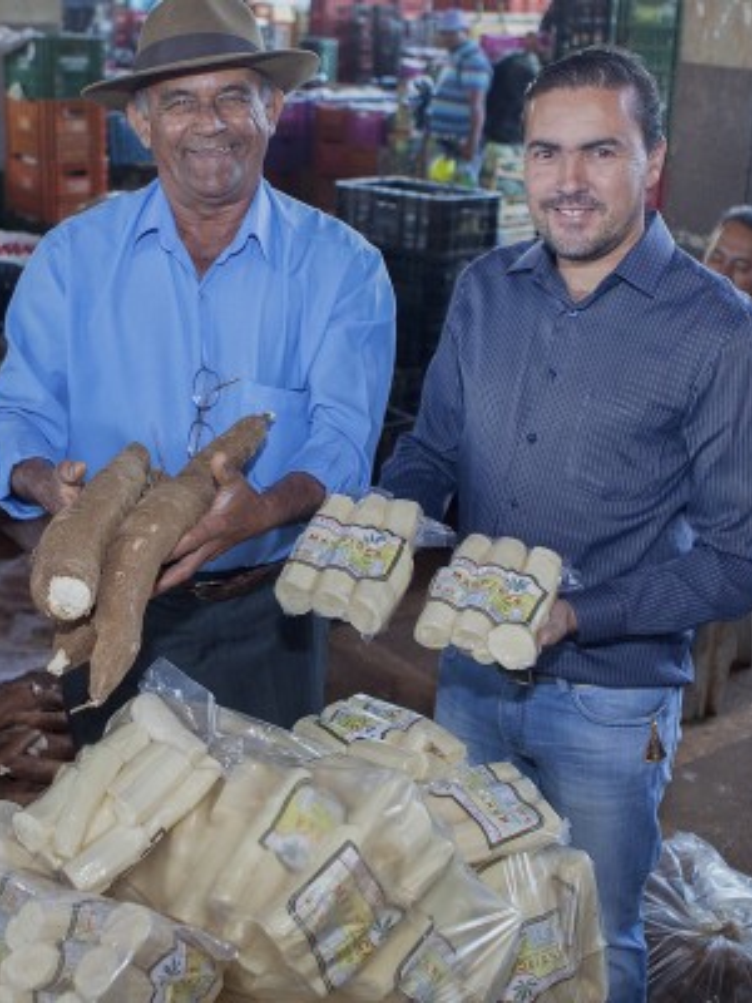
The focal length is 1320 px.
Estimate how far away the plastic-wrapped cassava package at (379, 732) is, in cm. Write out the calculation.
Endpoints: (313, 714), (467, 764)
Physical size ≈ 26.5 cm
Apparent size = sqrt((467 - 313)^2 + (764 - 714)^2) = 162 px
Distance = focal length * physical size / apparent size = 1320 * 26.5 / 162 = 215.9 cm
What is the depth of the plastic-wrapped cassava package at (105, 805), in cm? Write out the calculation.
Endpoints: (47, 868), (190, 728)
Physical size ≈ 26.9 cm
Apparent size = sqrt((190 - 47)^2 + (868 - 728)^2) = 200 px
Distance = focal length * physical size / apparent size = 1320 * 26.9 / 200 = 177.5 cm
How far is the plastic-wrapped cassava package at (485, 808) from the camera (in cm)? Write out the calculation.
Endpoints: (422, 787), (566, 842)
Physical size ≈ 22.9 cm
Apparent size = sqrt((566 - 422)^2 + (842 - 787)^2) = 154 px
Distance = focal length * physical size / apparent size = 1320 * 22.9 / 154 = 196.3 cm
